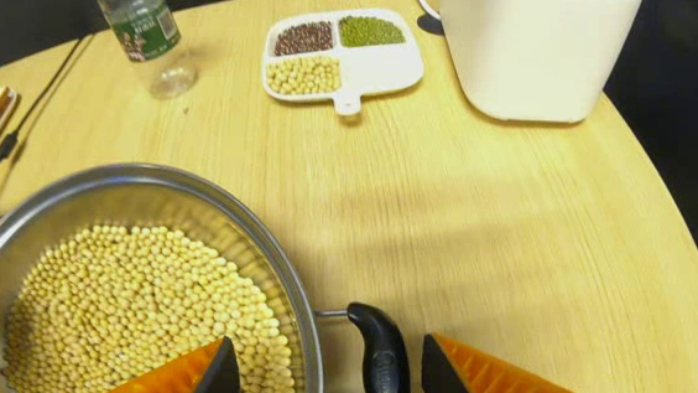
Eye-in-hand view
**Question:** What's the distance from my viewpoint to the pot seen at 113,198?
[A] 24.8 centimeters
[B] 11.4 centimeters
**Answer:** A

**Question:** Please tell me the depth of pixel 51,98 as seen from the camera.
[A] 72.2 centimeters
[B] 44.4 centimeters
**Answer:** B

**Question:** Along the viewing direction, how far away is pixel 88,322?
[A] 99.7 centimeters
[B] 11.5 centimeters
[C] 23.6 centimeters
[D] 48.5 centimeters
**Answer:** C

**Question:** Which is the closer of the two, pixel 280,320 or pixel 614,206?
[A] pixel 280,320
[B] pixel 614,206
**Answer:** A

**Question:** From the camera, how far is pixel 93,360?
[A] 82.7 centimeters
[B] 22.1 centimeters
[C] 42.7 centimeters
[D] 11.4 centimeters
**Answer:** B

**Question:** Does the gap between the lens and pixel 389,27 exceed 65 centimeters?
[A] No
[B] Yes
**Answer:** A

